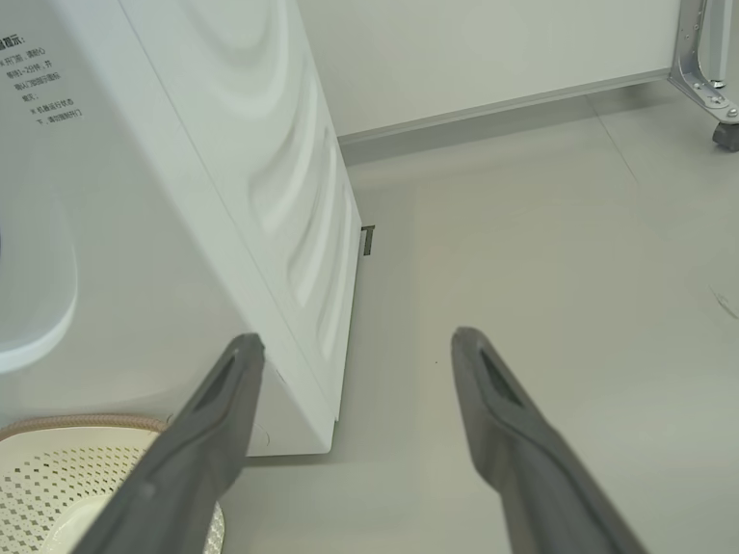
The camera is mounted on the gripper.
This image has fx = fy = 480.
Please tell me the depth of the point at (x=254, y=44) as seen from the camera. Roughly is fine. Approx. 43 centimeters.
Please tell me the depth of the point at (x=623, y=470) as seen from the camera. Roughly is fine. Approx. 46 centimeters.
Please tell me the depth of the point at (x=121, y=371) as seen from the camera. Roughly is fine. Approx. 43 centimeters.
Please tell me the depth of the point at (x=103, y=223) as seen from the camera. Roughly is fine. Approx. 30 centimeters.
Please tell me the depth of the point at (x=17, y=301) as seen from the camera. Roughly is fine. Approx. 40 centimeters.
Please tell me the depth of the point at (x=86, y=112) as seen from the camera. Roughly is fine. Approx. 25 centimeters.
